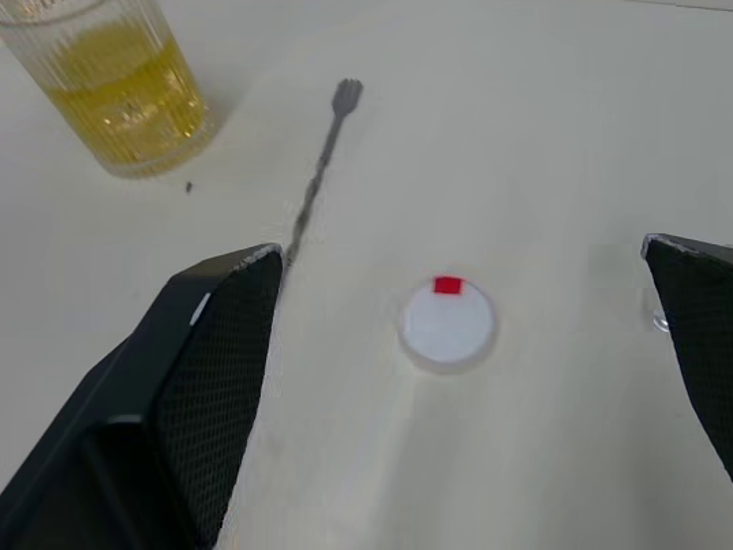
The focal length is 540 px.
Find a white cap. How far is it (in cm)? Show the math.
Pixel: (448, 324)
Opposite edges: (428, 367), (470, 283)
Span in the image = √((470 - 428)² + (367 - 283)²) = 94 px
Actual span ≈ 3.8 cm
Distance = focal length × actual span / span in the image = 540 × 3.8 / 94 = 21.8 cm
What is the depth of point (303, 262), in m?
0.245
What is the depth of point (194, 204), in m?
0.281
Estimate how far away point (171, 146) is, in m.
0.290
